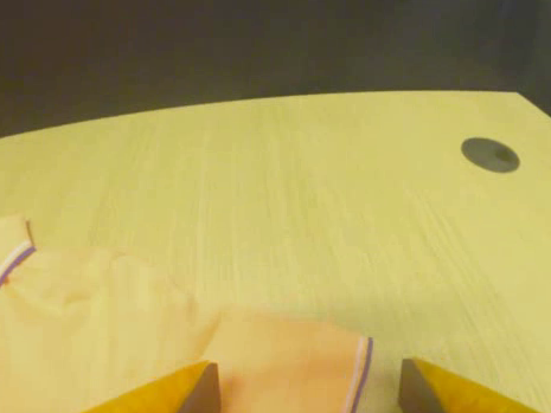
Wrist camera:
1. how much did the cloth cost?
can't tell from the photo
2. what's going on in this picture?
a pale orange piece of fabric with striped edging lies on a light wood-look table, with the gripper's yellow and dark fingertips at the bottom of the view.
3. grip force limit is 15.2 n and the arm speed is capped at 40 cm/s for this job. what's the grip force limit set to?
15.2 n
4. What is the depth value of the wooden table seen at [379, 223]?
230 mm
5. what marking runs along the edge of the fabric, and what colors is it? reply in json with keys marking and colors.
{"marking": "stripes", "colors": ["white", "purple"]}
